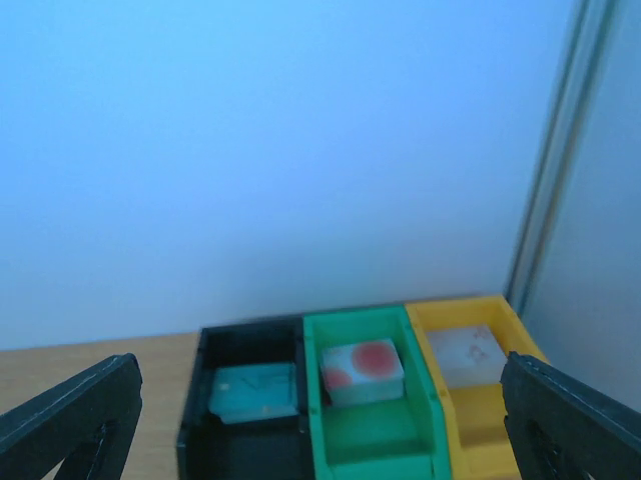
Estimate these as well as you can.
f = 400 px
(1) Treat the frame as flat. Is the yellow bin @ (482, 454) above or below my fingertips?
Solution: The yellow bin @ (482, 454) appears below the fingertips in the frame.
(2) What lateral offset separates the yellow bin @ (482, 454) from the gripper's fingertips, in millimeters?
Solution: Roughly 145 millimeters to the right.
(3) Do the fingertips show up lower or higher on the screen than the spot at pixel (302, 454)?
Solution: The fingertips are higher in the picture.
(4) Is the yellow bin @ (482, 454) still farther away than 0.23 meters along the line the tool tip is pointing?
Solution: No.
